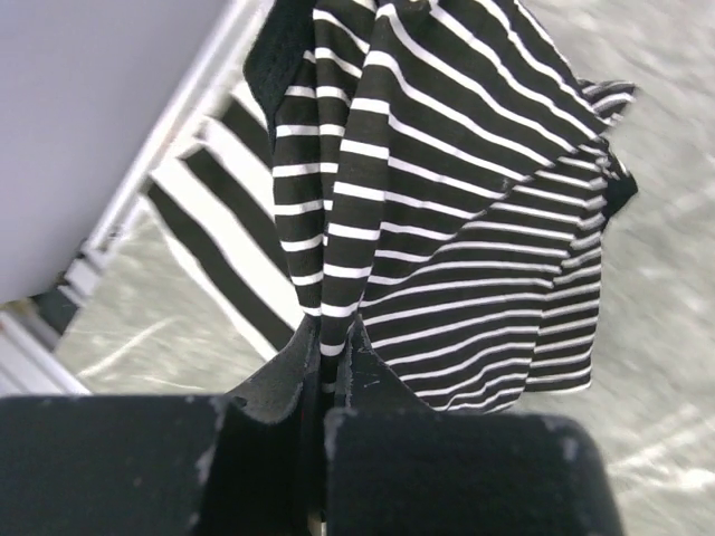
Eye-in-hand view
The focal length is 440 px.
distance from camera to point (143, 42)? ~0.279 meters
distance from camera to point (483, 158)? ~0.198 meters
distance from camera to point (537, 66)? ~0.199 meters
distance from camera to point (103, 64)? ~0.267 meters
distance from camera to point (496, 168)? ~0.204 meters
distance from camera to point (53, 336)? ~0.373 meters
